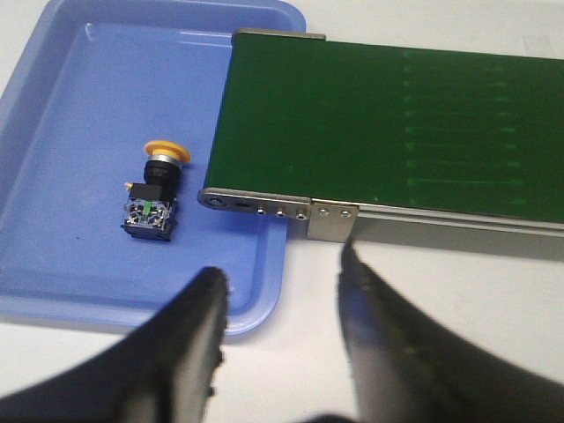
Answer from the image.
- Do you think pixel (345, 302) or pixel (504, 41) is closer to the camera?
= pixel (345, 302)
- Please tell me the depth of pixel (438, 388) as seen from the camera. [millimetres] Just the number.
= 58
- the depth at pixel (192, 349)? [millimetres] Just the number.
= 81
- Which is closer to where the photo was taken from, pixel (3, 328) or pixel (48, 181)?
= pixel (3, 328)
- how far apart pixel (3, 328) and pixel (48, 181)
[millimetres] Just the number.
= 122
